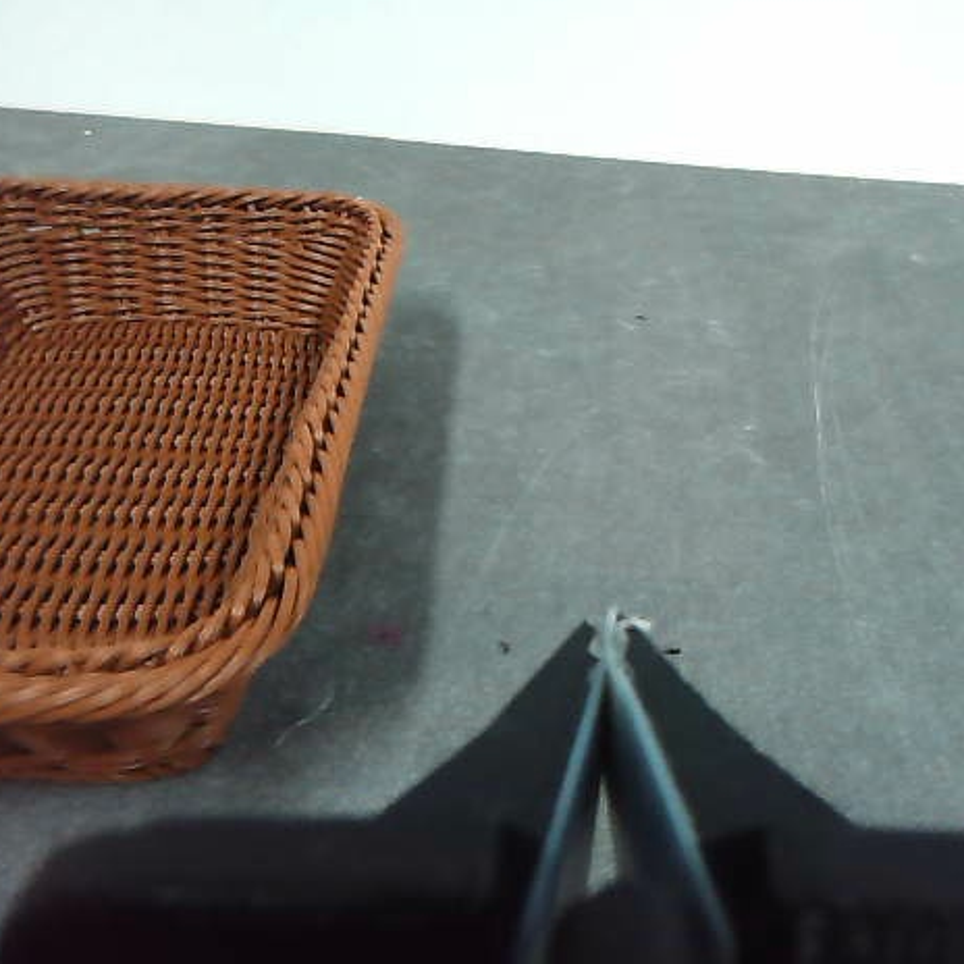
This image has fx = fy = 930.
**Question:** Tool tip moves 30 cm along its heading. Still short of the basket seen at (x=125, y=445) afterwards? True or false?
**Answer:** False

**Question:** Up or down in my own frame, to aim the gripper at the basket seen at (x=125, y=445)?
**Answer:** Down

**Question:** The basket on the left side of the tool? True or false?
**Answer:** True

